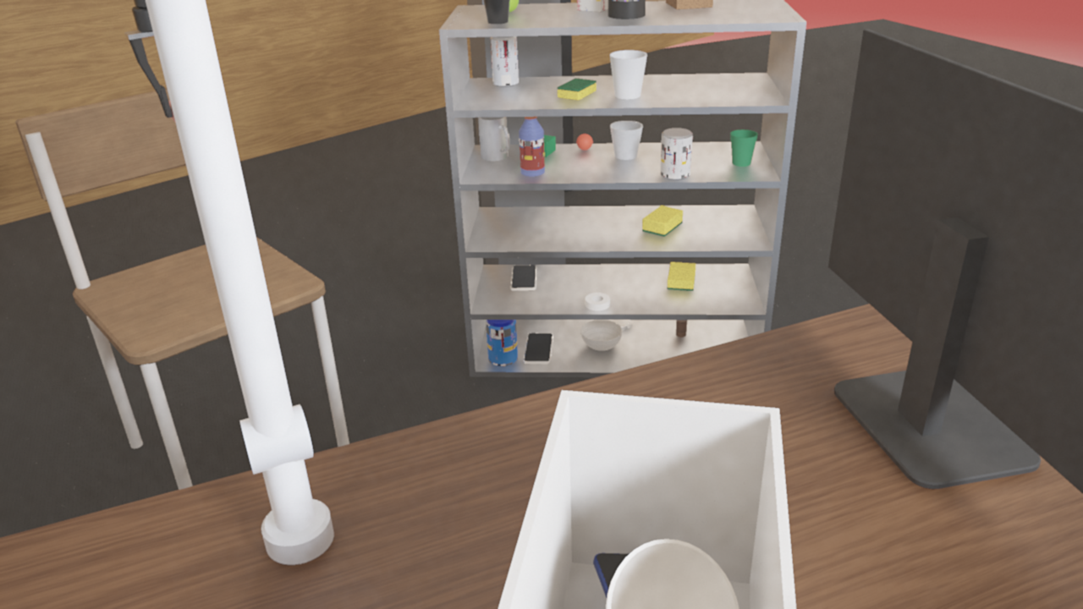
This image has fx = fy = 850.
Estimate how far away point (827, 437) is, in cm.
108.2
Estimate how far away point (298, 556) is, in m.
0.914
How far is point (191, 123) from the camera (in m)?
0.688
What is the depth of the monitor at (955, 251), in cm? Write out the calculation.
Real size: about 48.4 cm
Edge pixels: (955, 62), (955, 485)
Size in pixels = 485 - 62 = 423 px
Distance from the camera = focal length * real size / size in pixels = 850 * 48.4 / 423 = 97.3 cm
